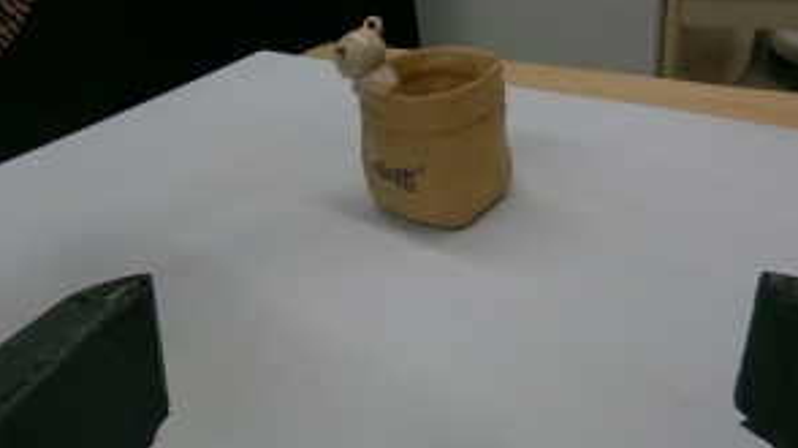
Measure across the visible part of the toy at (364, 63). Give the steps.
Real size ≈ 3.0 cm
Edge pixels: (355, 30), (372, 90)
Size in pixels = √((372 − 355)² + (90 − 30)²) = 62 px
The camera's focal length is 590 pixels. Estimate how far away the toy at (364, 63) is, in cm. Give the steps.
Depth = focal length × real size / size in pixels = 590 × 3.0 / 62 = 28.5 cm
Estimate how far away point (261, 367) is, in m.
0.260
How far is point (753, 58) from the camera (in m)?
1.832
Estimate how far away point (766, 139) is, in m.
0.336
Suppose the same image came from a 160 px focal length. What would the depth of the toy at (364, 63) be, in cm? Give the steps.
Depth = focal length × real size / size in pixels = 160 × 3.0 / 62 = 7.7 cm
